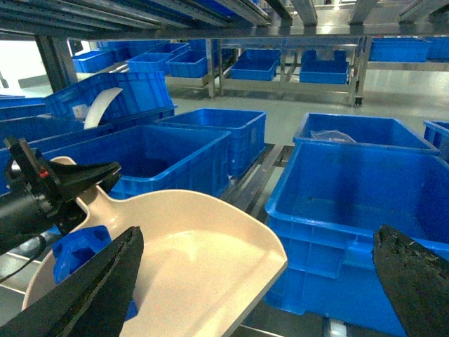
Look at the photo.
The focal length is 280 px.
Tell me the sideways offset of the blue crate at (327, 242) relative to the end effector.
12 centimetres to the right.
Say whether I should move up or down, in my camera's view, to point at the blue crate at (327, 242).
Head down to aim at the blue crate at (327, 242).
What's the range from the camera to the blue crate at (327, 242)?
36 centimetres or so.
